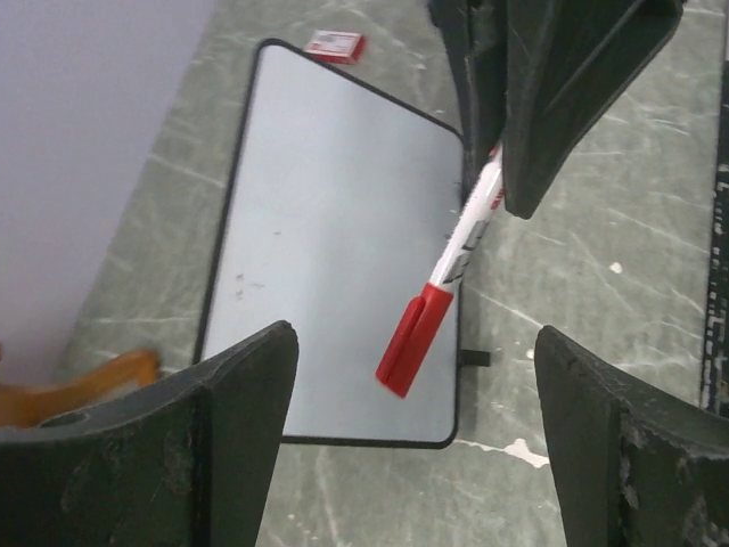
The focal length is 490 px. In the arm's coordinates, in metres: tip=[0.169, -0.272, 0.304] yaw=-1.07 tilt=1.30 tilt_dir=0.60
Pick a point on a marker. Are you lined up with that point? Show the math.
Marker: at (424, 313)
Going straight down, the gripper lands at: (434, 349)
Error right in the picture ≈ -0.002 m
Error up in the picture ≈ 0.011 m
Picture right, in the arm's axes = (cos(yaw), sin(yaw)) = (cos(-1.07), sin(-1.07)) = (0.480, -0.877)
Picture up, in the arm's axes = (-sin(yaw), cos(yaw)) = (0.877, 0.480)
Move = error right × picture right + error up × picture up = -0.002 × (0.480, -0.877) + 0.011 × (0.877, 0.480) = (0.009, 0.007) m
Target = tip + move = (0.169, -0.272) + (0.009, 0.007) = (0.178, -0.265) m
Distance to move = √(0.009² + 0.007²) = 0.011 m
Lined up (within 0.02 m)? 0.011 < 0.02, so yes
